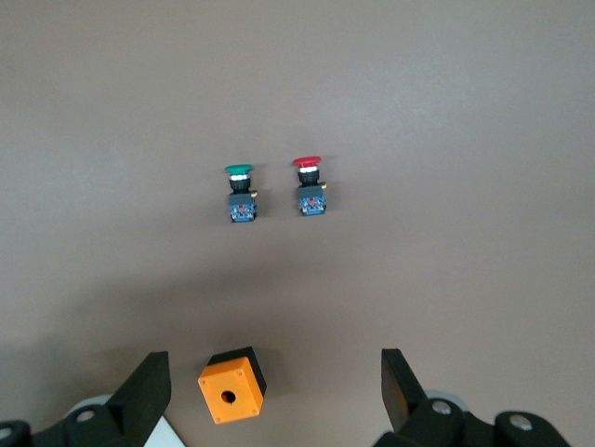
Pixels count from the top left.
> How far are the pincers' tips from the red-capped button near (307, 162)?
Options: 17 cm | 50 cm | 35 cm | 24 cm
35 cm
